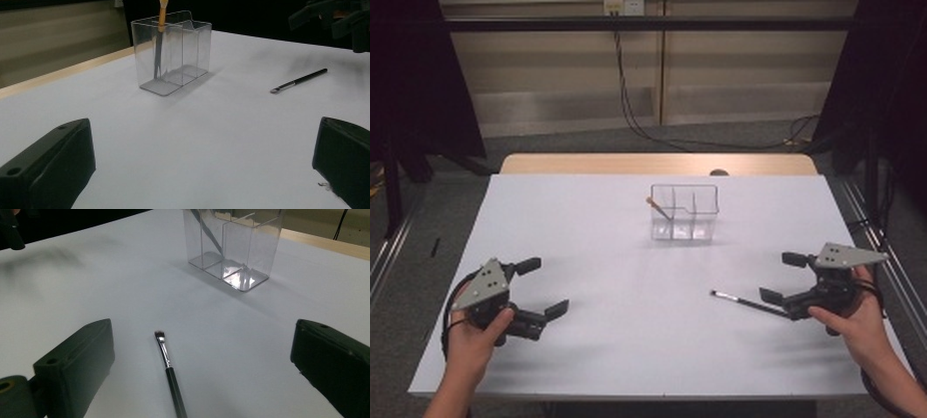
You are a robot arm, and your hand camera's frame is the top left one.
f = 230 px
line length point 66,192 to the tan-tipped stick near 160,23 ... 11.1 inches
nearer item, the tan-tipped stick near 160,23 vs point 66,192 ... Point 66,192
depth reading for point 145,90 ... 14.1 inches
range delta point 47,72 minus point 74,2 ... 7.9 inches
depth of point 356,47 ... 16.0 inches
